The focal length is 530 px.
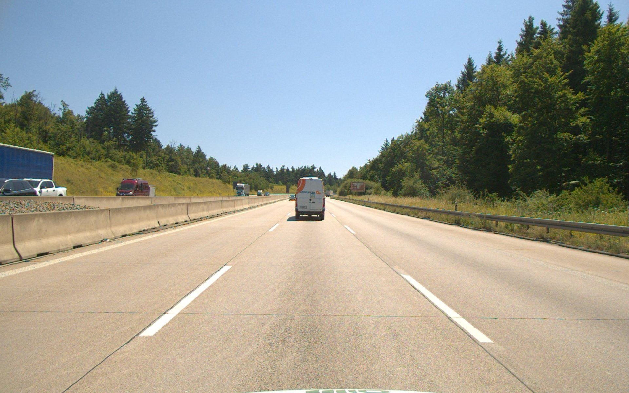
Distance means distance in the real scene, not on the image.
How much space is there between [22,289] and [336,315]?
5.14m

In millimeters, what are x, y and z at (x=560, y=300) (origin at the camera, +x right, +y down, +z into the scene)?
(3760, 1595, 8261)

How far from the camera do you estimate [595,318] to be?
7017 mm

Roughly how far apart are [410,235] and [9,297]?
1662 cm

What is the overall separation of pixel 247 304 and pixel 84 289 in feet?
9.56

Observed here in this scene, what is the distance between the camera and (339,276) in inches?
411

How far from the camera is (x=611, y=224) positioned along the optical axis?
18.5m

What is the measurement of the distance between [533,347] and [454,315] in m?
1.41

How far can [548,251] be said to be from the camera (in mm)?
16492

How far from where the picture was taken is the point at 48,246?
43.8 ft

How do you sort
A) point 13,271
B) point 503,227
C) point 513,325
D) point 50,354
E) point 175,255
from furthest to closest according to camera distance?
1. point 503,227
2. point 175,255
3. point 13,271
4. point 513,325
5. point 50,354

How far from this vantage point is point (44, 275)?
980 cm

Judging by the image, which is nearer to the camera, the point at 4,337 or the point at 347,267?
the point at 4,337

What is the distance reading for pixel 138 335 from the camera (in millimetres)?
5706

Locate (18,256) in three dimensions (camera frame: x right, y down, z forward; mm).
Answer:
(-6762, 1362, 11863)

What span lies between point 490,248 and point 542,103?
136 ft

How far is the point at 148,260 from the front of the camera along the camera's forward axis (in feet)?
39.9

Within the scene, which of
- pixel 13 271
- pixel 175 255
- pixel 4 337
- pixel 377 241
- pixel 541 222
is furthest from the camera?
pixel 541 222

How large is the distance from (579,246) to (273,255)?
1067cm

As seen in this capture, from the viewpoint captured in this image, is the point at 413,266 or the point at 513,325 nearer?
the point at 513,325

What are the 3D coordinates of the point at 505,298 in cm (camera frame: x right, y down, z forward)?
(292, 157, 832)

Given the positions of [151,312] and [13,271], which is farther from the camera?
[13,271]

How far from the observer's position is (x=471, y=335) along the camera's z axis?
5.98m
